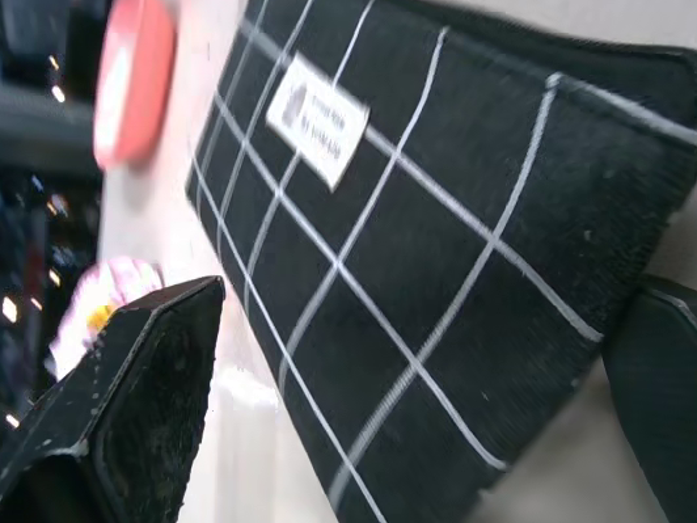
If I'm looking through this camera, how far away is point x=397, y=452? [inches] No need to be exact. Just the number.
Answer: 4
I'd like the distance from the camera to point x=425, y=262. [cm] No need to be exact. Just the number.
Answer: 11
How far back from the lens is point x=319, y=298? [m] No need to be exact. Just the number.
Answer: 0.14
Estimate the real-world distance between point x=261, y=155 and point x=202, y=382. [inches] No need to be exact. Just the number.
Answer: 4
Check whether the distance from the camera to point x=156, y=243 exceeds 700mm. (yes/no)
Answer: No.
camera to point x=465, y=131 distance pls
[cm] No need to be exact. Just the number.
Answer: 10
